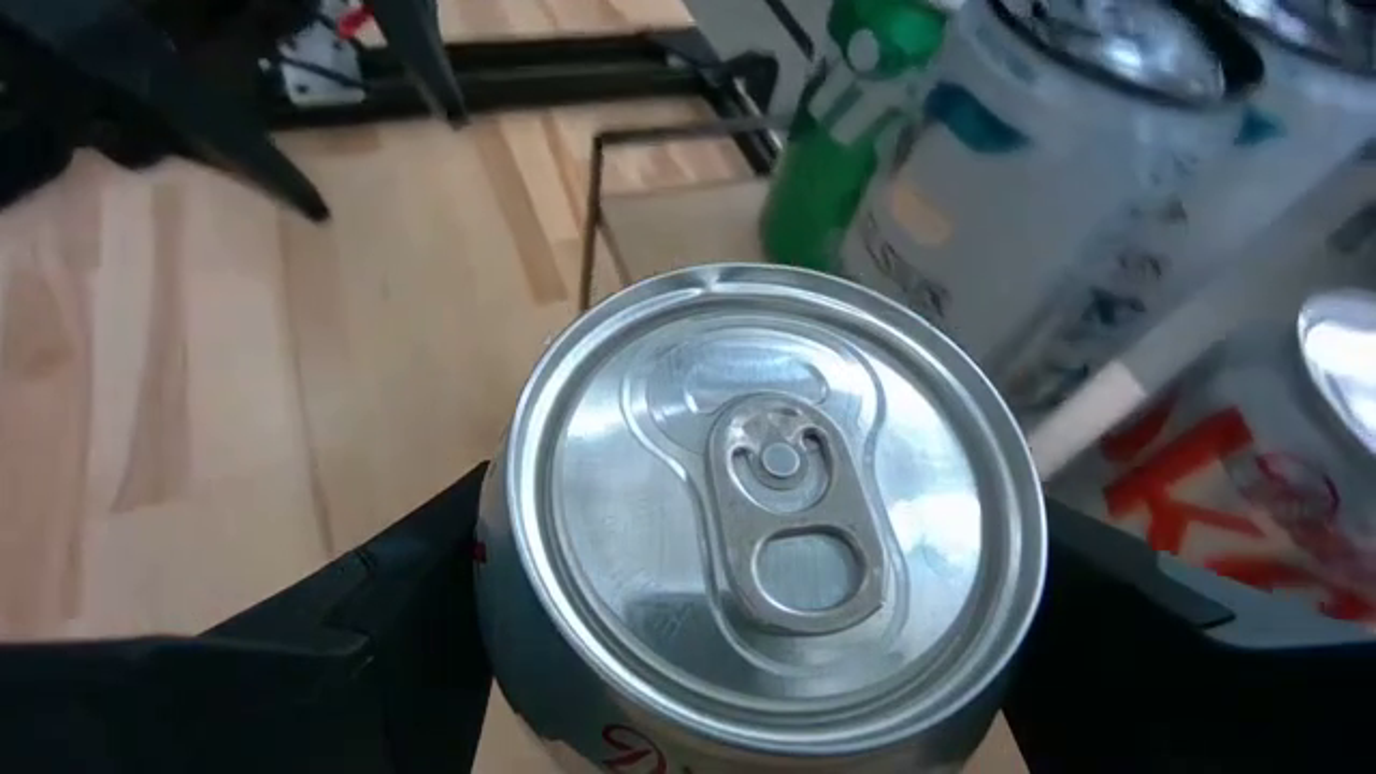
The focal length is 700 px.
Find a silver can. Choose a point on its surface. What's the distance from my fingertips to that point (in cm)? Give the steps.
Where the fingertips would meet: pixel (751, 499), depth: about 10.9 cm
Silver can: pixel (1082, 106), depth: about 11.6 cm
Ahead = object depth - fingertip depth = 11.6 - 10.9 = 0.7 cm
Right of the fingertips: about 5.6 cm
Down from the fingertips: about -6.5 cm
Straight-line distance = sqrt(ahead^2 + right^2 + down^2) = sqrt(0.7^2 + 5.6^2 + (-6.5)^2) = 8.6 cm
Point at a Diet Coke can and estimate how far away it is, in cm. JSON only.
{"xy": [1230, 474], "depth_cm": 14.2}
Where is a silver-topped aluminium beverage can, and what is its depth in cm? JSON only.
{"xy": [1312, 115], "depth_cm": 14.3}
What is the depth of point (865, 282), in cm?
17.0
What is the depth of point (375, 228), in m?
0.464
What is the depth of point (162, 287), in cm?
40.9
